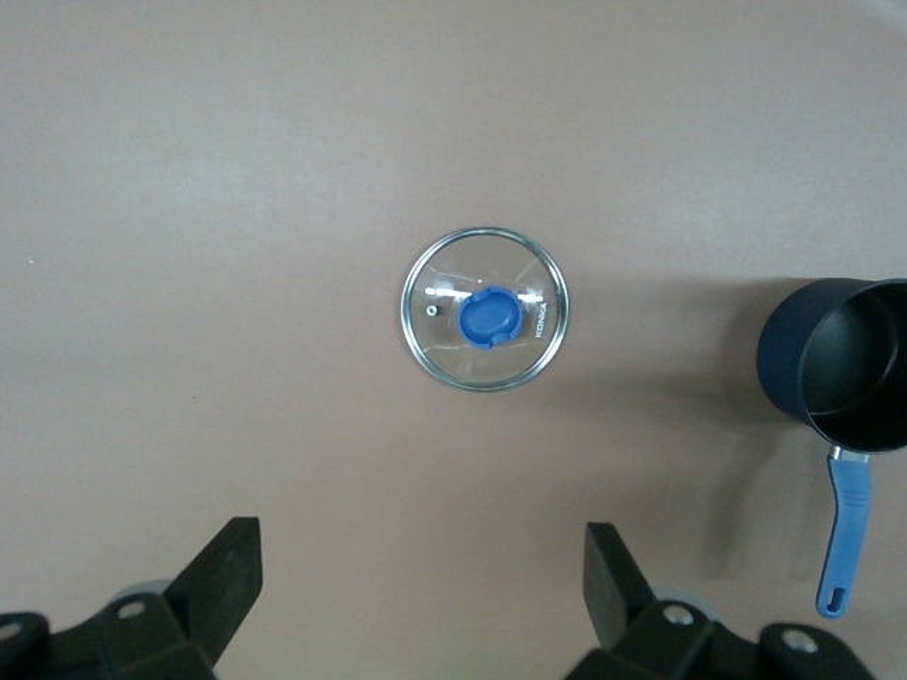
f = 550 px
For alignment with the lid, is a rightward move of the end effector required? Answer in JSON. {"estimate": true}
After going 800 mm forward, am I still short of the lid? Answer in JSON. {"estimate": false}
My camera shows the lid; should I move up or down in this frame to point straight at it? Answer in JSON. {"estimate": "up"}
